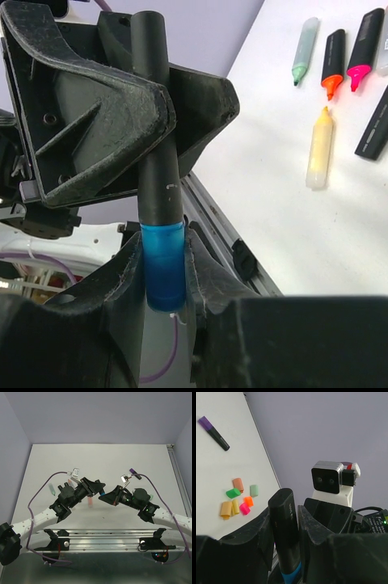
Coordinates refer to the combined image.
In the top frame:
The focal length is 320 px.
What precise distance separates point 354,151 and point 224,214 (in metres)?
0.231

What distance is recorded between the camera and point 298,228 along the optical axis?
0.383m

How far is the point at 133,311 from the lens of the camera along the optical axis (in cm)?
8.9

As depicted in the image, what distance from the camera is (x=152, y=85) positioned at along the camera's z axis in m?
0.094

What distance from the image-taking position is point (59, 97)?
145 millimetres

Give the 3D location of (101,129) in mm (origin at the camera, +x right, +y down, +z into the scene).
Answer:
(-34, -24, 116)

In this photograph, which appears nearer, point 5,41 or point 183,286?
point 183,286

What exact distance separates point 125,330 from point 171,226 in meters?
0.046

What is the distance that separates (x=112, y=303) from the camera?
0.220 feet

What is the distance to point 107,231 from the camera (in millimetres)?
447

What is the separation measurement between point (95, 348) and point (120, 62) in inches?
5.68

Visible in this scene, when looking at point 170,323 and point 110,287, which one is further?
point 170,323

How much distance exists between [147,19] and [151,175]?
5.6 centimetres

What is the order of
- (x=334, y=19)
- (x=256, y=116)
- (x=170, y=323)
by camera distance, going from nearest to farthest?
1. (x=334, y=19)
2. (x=256, y=116)
3. (x=170, y=323)

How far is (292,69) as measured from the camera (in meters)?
0.463

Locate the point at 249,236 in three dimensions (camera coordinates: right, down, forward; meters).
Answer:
(0.078, 0.060, 0.457)

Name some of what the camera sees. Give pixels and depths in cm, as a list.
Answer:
- blue pen cap [163,262]: 11.4 cm
- barrel [160,190]: 11.4 cm

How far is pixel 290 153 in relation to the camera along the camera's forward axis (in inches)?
17.16
